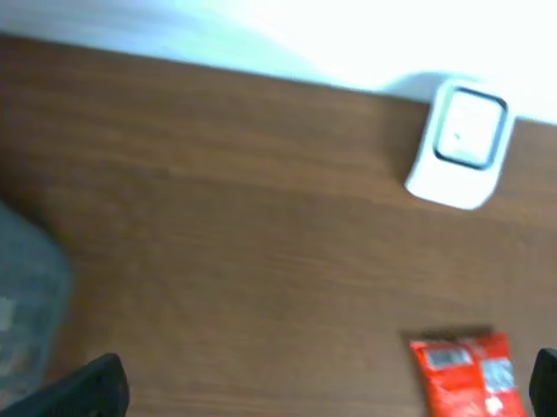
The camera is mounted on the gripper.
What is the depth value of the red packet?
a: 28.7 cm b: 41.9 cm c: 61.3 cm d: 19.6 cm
b
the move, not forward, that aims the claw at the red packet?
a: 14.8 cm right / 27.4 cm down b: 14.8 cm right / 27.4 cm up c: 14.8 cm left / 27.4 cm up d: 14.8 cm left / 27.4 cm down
a
